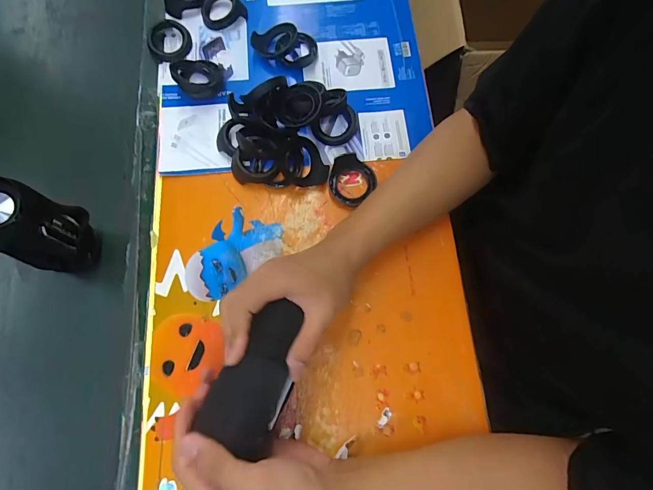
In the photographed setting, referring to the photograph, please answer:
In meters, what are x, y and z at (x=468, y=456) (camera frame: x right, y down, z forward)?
(0.133, 0.198, 0.344)

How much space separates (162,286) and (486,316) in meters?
0.413

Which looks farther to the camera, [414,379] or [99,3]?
[99,3]

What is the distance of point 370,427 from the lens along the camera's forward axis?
1.301 feet

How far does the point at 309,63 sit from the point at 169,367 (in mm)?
444

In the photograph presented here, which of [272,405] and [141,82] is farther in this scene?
[141,82]

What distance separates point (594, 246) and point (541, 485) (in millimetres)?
218

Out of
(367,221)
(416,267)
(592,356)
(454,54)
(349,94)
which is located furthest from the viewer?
(454,54)

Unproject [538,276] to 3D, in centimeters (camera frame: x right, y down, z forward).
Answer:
(20.4, 3.0, 35.3)

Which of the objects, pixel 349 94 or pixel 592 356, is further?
pixel 349 94

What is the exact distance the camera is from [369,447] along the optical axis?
0.390 meters

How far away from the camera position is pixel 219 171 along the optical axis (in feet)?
1.593

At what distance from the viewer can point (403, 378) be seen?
413 mm

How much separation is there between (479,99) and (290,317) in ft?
1.061

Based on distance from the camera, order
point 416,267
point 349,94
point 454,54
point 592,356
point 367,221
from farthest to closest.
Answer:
1. point 454,54
2. point 349,94
3. point 416,267
4. point 367,221
5. point 592,356

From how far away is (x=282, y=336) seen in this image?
342mm

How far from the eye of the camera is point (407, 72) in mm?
535

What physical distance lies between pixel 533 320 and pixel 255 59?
0.492 meters

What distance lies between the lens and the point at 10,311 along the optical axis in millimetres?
462

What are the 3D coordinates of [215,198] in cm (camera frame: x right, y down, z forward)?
(-14.3, -6.0, 47.5)

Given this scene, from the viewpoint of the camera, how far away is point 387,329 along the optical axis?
0.428m

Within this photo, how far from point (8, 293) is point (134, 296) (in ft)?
0.571

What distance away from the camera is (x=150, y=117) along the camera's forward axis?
51.6cm
